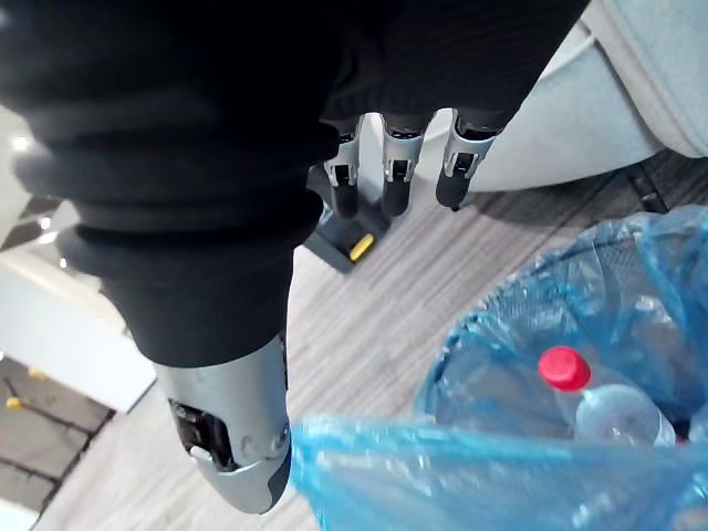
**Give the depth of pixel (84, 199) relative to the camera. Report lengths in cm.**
It's about 5.6 centimetres away.

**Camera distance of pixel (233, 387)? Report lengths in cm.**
7.3 centimetres or so.

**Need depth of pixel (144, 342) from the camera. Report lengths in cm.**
It's about 6.9 centimetres away.

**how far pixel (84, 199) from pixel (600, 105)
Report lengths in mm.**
I'd say 433 millimetres.

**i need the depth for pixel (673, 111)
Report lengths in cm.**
It's roughly 32.4 centimetres from the lens.

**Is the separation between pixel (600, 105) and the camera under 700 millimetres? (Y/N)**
Y

